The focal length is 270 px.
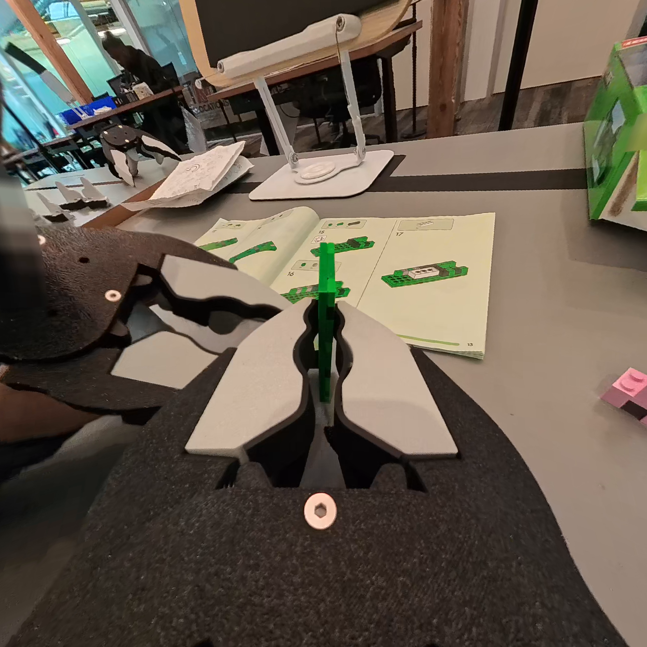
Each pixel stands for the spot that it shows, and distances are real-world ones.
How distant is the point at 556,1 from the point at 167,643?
3.94m

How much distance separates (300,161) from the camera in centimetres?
53.0

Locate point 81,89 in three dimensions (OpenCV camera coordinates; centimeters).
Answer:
(-325.7, -315.7, 365.7)

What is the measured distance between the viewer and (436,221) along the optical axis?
289mm

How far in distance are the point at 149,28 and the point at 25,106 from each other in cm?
210.6

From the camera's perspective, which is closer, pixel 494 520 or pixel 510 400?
pixel 494 520

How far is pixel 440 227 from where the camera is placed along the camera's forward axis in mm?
279

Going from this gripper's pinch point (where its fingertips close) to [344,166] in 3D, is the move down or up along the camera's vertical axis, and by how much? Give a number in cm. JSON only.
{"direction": "up", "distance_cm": 25.2}

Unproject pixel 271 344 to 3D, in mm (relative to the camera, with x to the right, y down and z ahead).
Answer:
(-19, 7, 97)

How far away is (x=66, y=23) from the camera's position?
426.7 centimetres

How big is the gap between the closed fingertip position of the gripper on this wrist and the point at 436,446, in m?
0.09

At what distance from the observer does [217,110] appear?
470.3 cm

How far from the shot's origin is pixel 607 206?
214mm

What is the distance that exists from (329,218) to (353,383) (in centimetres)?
30.9

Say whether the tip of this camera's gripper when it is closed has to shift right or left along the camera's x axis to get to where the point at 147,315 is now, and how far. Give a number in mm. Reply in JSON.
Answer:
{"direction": "left", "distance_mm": 101}

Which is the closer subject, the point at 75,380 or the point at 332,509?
the point at 332,509

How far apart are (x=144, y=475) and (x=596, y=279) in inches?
10.89

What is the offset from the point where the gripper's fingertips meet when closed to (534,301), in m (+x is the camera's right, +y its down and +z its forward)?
(0.151, -0.007, 0.051)

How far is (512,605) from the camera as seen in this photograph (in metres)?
0.04

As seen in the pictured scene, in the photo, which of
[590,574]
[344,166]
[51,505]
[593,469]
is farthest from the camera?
[344,166]

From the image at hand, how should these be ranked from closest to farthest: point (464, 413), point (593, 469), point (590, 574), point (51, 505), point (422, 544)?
point (422, 544), point (464, 413), point (590, 574), point (593, 469), point (51, 505)

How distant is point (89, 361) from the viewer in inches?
4.54

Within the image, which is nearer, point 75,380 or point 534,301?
point 75,380

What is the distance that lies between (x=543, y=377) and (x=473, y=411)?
12.2 cm

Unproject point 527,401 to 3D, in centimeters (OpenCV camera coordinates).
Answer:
(11.3, 4.4, 15.1)

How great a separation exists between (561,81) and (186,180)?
146.93 inches

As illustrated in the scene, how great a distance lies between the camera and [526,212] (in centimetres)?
26.5
